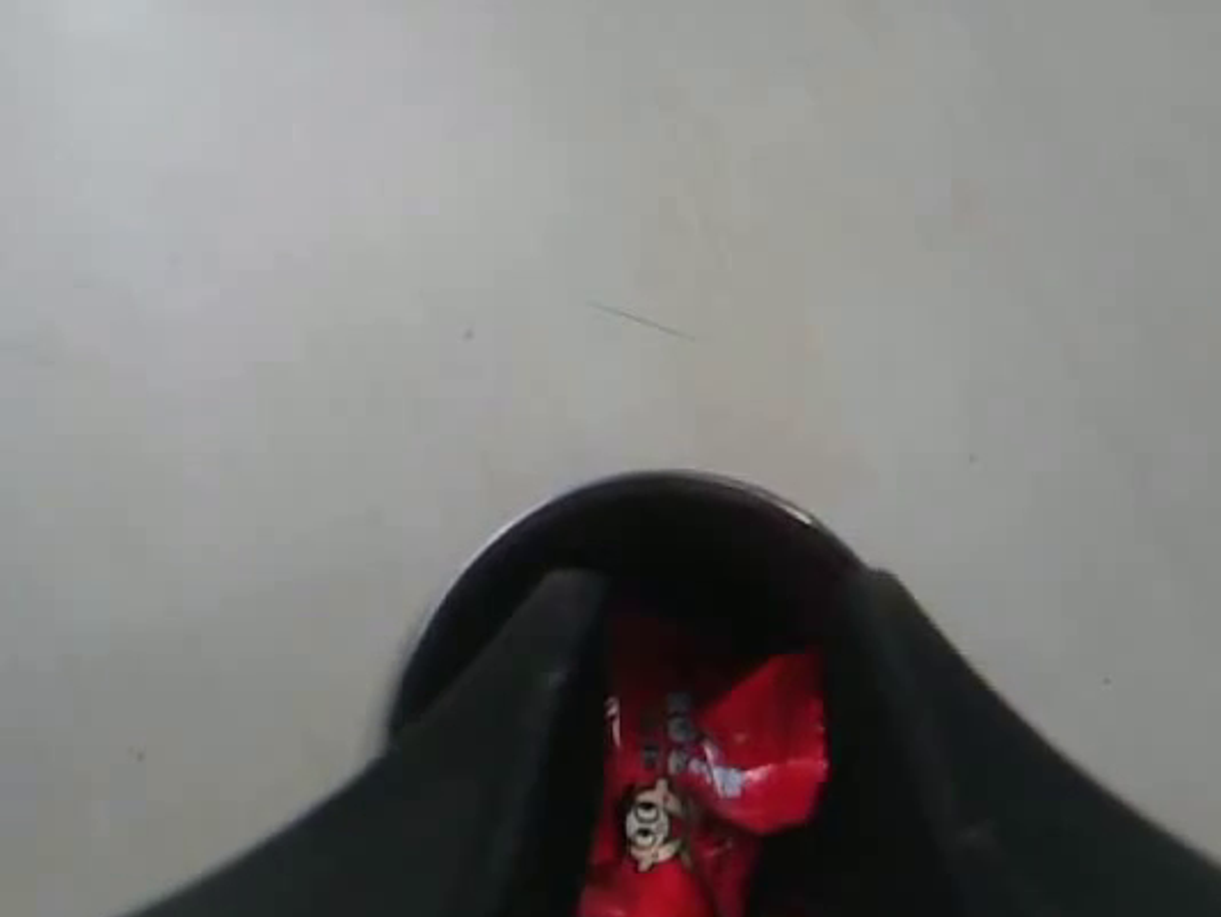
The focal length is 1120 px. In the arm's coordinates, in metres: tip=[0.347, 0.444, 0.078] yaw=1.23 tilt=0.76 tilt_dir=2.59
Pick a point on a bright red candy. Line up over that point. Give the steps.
Bright red candy: at (714, 735)
Spot straight below the gripper: (659, 682)
Offset right in the image ≈ 0.008 m
Offset up in the image ≈ -0.007 m
Image right, in the arm's axes = (cos(yaw), sin(yaw)) = (cos(1.23), sin(1.23)) = (0.334, 0.942)
Image up, in the arm's axes = (-sin(yaw), cos(yaw)) = (-0.942, 0.334)
Move = offset right × image right + offset up × image up = 0.008 × (0.334, 0.942) + (-0.007) × (-0.942, 0.334) = (0.009, 0.005) m
Target = tip + move = (0.347, 0.444) + (0.009, 0.005) = (0.356, 0.449) m
Length of the move = √(0.009² + 0.005²) = 0.010 m
Lined up before moving (within 0.02 m)? 0.010 < 0.02, so yes
